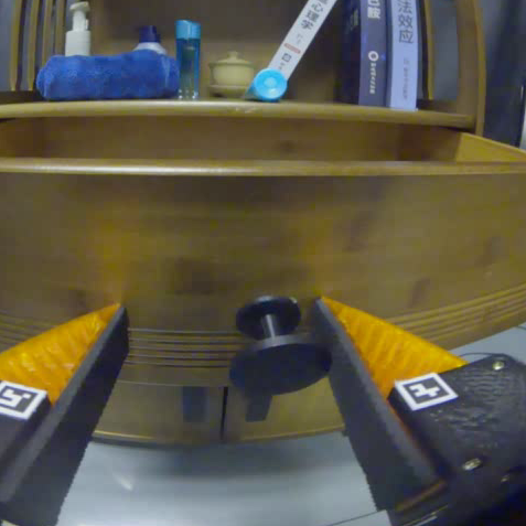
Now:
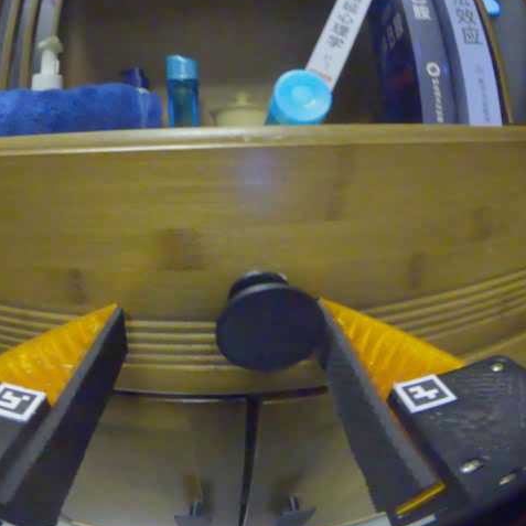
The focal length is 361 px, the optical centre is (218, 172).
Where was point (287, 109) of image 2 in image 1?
[260, 90]
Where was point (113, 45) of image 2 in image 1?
[128, 4]
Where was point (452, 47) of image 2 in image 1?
[390, 43]
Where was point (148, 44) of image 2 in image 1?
[159, 5]
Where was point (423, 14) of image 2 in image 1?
[375, 14]
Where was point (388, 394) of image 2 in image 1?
on the gripper
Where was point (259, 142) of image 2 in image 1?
[243, 111]
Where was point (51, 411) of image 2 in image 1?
on the gripper
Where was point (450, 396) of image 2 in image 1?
on the gripper
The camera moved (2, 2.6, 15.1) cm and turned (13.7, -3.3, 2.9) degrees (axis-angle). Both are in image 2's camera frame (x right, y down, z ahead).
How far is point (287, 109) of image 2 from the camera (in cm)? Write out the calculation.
Match in image 1: (260, 90)
Lens distortion: too large to triangulate
Depth: about 17.5 cm
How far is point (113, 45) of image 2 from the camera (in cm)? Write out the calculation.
Match in image 1: (128, 4)
Lens distortion: too large to triangulate
Depth: about 50.1 cm
